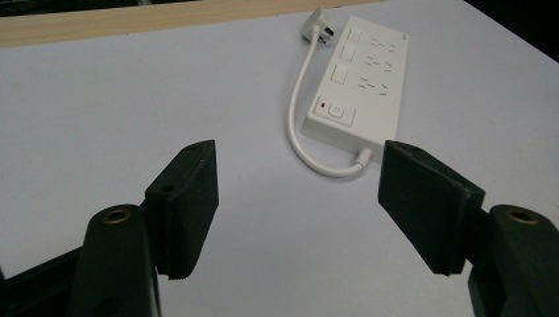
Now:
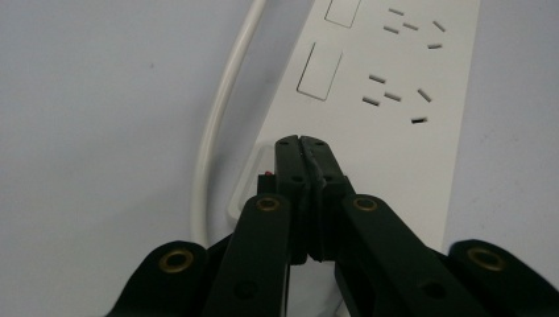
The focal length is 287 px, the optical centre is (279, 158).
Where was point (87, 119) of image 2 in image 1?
[231, 91]
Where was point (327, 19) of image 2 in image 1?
[340, 58]
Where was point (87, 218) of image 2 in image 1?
[237, 126]
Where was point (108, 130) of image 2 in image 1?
[241, 96]
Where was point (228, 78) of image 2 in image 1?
[301, 74]
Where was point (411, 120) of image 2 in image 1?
[379, 94]
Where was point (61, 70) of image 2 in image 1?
[216, 72]
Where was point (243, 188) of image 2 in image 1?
[314, 107]
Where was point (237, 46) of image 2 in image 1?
[304, 63]
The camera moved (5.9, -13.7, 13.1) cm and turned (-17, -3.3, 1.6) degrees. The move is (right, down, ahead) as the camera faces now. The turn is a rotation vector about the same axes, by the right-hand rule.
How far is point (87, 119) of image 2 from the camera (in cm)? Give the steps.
In image 1: (231, 91)
Lens distortion: small
Corrected for the turn = (231, 91) rotated by (17, 3.3, -1.6) degrees = (240, -6)
Disparity in x = 240 − 87 = 153 px
Pixels from centre = 240 − 279 = -39 px
Depth = (focal length × move right − pixels from centre × move ahead) / disparity = (287 × 5.9 − (-39) × 13.1) / 153 = (1693.3 − (-510.9)) / 153 = 2204.2 / 153 = 14.4 cm
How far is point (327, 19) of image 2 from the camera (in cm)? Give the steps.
In image 1: (340, 58)
Lens distortion: small
Corrected for the turn = (340, 58) rotated by (17, 3.3, -1.6) degrees = (365, -57)
Disparity in y = -57 − 19 = -76 px
Pixels from centre = -57 − 158 = -215 px
Depth = (focal length × move down − pixels from centre × move ahead) / disparity = (287 × (-13.7) − (-215) × 13.1) / (-76) = (-3931.9 − (-2816.5)) / (-76) = -1115.4 / (-76) = 14.7 cm
